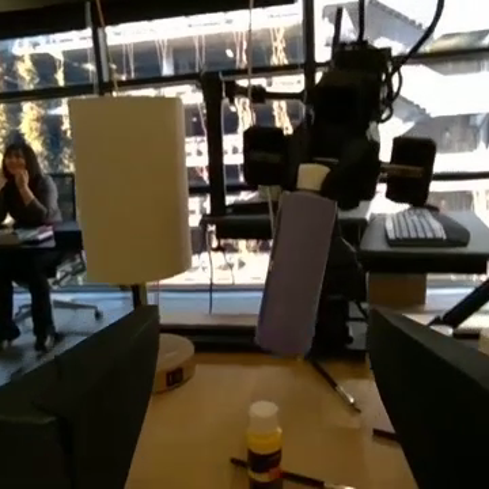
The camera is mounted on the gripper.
Give the along-axis distance from the fingertip plane to the white cap at (264,409). (Unit: centimetres) Roughly is fine.
Answer:
24 cm
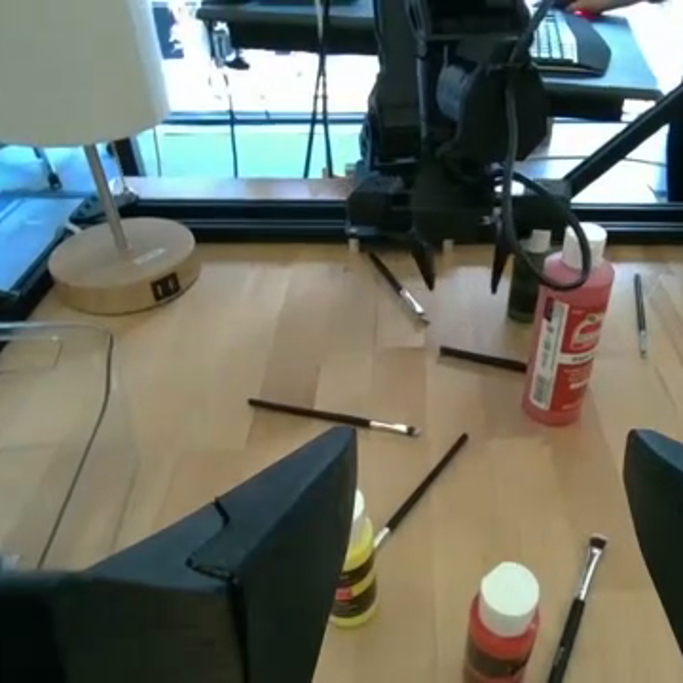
Give the along-axis distance from the fingertip plane to the yellow bottle at (353,609). (Unit: centimetres) Roughly is fine.
Answer:
18 cm
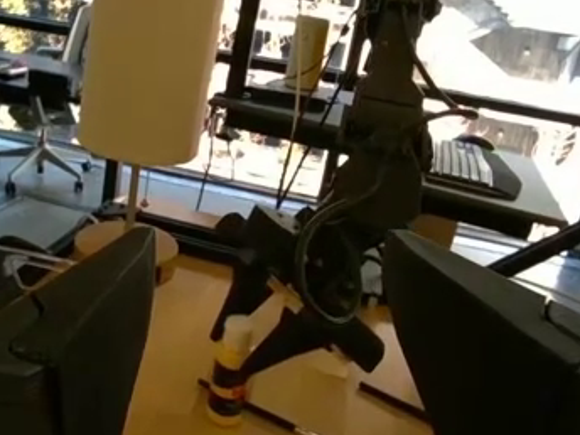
Give the along-axis distance from the fingertip plane to the yellow bottle at (225,402). (Unit: centimetres) Roughly is fine.
Answer:
29 cm
